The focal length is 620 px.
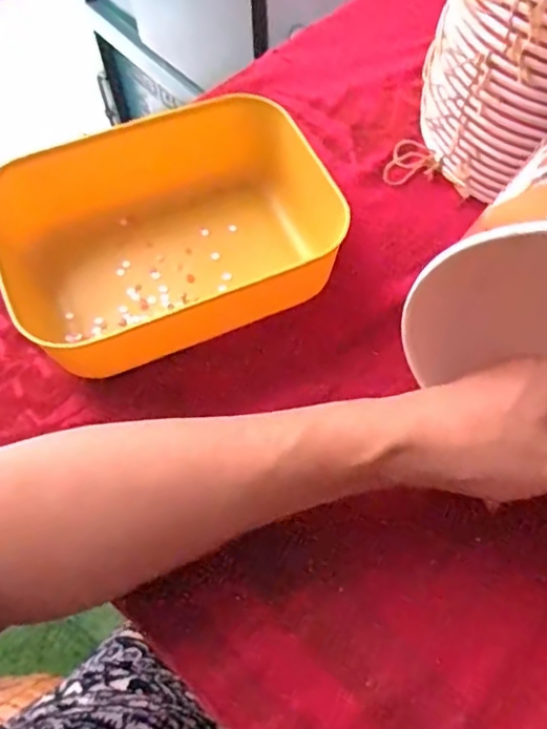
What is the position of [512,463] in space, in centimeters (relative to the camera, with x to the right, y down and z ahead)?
(10.3, 4.3, 26.1)

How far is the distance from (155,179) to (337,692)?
0.33 metres

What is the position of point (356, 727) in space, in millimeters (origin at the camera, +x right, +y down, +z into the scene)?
(38, 166, 277)

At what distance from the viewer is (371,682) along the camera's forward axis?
0.28 meters

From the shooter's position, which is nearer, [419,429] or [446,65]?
[419,429]

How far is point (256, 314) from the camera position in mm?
368

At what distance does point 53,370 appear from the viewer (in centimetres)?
36.8

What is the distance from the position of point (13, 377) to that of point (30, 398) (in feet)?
0.06

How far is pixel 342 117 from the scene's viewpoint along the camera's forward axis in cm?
47.3

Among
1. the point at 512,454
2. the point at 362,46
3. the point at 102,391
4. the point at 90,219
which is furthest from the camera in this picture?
the point at 362,46

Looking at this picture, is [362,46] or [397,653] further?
[362,46]

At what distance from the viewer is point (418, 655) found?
0.949 feet

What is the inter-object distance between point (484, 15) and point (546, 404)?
0.23 m

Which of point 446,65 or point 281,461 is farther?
point 446,65

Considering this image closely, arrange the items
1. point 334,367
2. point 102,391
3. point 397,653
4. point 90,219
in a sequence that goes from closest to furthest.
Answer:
point 397,653 → point 102,391 → point 90,219 → point 334,367

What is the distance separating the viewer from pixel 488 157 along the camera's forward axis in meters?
0.40

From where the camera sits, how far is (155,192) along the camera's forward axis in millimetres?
427

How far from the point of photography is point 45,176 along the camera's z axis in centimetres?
38.3

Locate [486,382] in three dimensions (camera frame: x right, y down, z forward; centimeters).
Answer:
(9.8, 0.8, 28.0)

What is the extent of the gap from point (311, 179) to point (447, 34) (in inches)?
5.03

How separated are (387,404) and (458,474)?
44mm

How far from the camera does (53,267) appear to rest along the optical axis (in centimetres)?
40.4

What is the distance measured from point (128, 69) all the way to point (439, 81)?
110.9 centimetres
